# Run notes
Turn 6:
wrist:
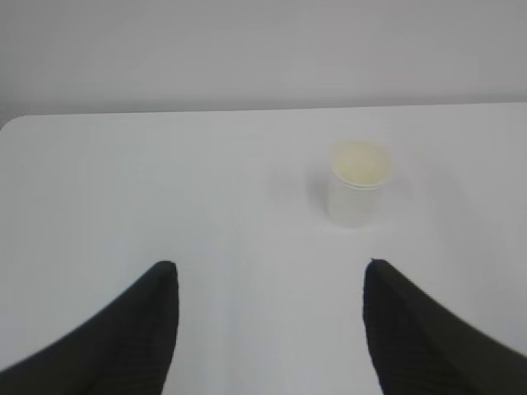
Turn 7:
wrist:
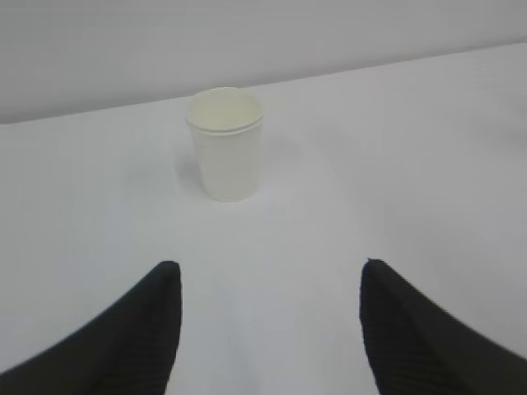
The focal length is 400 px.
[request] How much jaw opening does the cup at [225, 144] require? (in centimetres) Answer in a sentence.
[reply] The real-world width of the cup at [225, 144] is close to 5.6 centimetres.
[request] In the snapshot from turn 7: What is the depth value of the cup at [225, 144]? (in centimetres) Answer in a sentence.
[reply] The picture puts the cup at [225, 144] at a depth of 32.6 centimetres.
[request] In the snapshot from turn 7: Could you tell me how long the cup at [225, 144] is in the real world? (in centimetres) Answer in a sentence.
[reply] Measured end to end, the cup at [225, 144] is approximately 10.4 centimetres.
